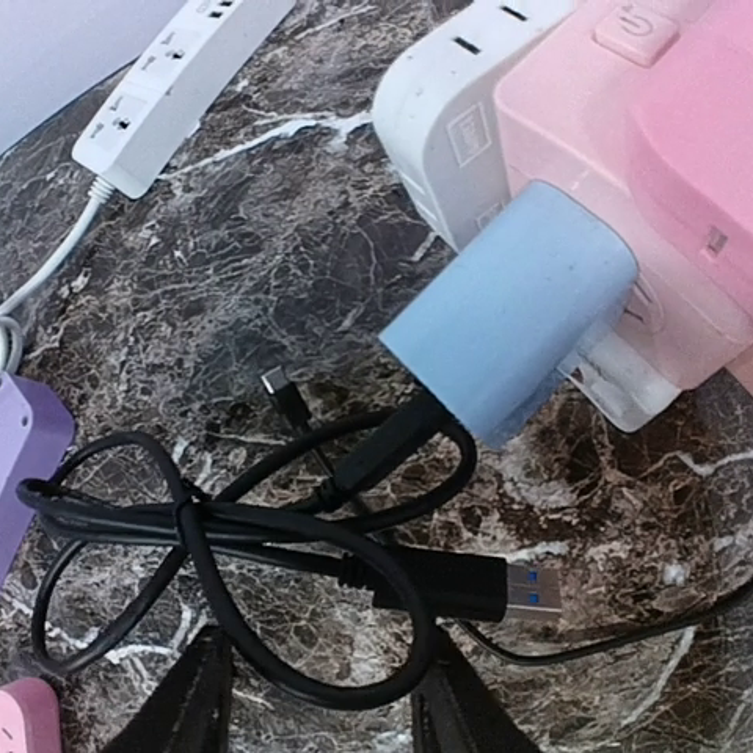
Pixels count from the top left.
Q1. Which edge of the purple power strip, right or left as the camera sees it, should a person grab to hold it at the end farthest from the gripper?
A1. left

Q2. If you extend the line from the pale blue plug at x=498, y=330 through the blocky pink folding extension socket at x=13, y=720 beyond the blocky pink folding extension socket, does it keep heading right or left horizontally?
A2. left

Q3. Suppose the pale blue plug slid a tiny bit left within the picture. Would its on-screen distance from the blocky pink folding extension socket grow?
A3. no

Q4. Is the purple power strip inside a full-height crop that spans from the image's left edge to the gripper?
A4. yes

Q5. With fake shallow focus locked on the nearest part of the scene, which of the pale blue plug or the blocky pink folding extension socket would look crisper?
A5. the pale blue plug

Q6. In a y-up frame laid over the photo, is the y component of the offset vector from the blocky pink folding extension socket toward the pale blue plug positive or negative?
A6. positive

